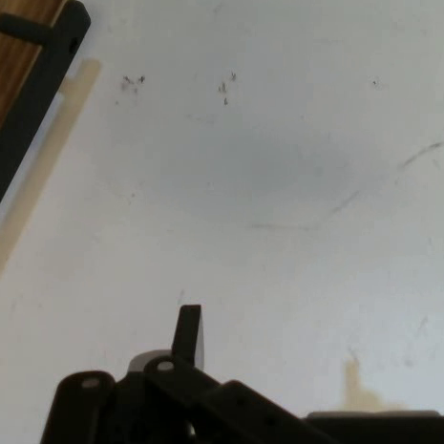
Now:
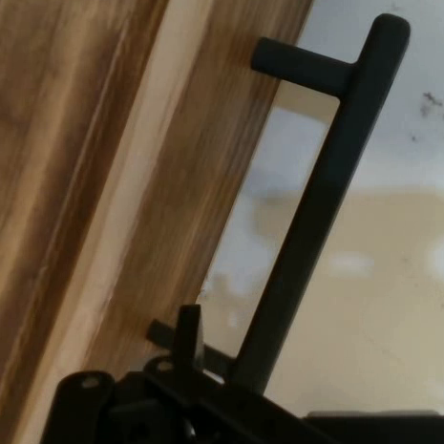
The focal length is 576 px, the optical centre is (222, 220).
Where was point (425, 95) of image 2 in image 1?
[124, 78]
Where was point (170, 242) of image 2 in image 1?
out of view
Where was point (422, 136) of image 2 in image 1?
[121, 101]
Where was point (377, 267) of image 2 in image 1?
[90, 182]
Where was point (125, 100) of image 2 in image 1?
out of view
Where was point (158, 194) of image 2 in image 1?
out of view
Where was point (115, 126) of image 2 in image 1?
out of view
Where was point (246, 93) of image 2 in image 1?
out of view
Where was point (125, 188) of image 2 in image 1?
out of view
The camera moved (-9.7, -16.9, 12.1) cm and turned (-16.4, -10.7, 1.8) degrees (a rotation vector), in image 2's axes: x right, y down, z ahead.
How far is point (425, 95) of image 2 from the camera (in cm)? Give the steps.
Same point in image 1: (124, 78)
Lens distortion: small
Without the rotation = (124, 78) rotated by (16.4, 10.7, -1.8) degrees = (220, -110)
Disparity in x = 220 - 425 = -205 px
Pixels from centre = 220 - 222 = -2 px
Depth = (focal length * move right - pixels from centre * move ahead) / disparity = (576 * (-9.7) - (-2) * 12.1) / (-205) = (-5587.2 - (-24.2)) / (-205) = -5563 / (-205) = 27.1 cm
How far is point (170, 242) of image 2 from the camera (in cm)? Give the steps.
Same point in image 1: out of view, so can't triangulate
Depth by eye ≈ 23.3 cm
